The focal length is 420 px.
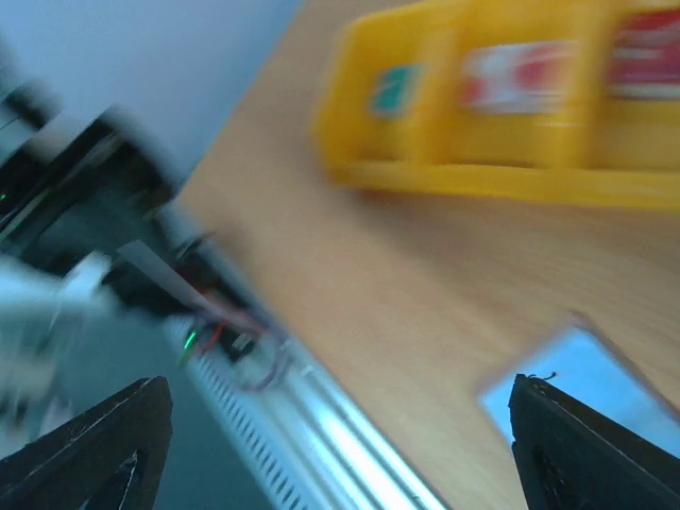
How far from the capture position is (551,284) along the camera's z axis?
33.2cm

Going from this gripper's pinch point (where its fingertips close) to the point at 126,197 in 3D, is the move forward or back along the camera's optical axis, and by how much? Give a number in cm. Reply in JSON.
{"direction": "forward", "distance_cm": 13.2}

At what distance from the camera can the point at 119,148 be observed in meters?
0.246

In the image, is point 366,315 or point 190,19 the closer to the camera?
point 366,315

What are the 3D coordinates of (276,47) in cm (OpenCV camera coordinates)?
(-9.6, -32.6, 66.3)

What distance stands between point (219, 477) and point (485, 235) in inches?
15.12

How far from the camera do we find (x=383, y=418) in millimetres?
379

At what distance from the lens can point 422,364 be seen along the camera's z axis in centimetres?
37.3

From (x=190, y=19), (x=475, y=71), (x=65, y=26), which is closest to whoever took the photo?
(x=475, y=71)

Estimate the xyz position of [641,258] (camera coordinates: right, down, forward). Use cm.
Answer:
(22.3, 0.5, 30.4)

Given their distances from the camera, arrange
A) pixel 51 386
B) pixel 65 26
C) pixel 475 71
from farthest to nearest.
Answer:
pixel 51 386, pixel 65 26, pixel 475 71

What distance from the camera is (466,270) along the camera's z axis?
376 mm

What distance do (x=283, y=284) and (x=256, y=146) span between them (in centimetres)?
22.9

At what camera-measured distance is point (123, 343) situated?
647mm

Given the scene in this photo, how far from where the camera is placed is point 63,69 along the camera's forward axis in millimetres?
581

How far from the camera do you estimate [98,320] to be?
0.713 m

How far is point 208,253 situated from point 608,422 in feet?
1.859

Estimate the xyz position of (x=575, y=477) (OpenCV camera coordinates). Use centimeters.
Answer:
(4.2, 4.0, 7.3)

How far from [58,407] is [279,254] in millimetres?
501

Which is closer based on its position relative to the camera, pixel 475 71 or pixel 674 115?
pixel 674 115

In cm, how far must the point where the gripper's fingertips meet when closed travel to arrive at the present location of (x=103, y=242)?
18.2

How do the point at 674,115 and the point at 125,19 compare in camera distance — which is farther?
the point at 125,19

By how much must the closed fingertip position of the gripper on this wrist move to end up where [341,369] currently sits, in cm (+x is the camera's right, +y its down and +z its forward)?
(0.4, 8.4, 32.4)

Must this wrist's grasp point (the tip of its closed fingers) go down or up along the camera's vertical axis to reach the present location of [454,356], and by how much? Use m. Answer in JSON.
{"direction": "down", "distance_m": 0.056}

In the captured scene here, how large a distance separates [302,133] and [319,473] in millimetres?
408

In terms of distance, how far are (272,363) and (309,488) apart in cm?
13.2

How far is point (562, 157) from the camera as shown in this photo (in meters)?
0.297
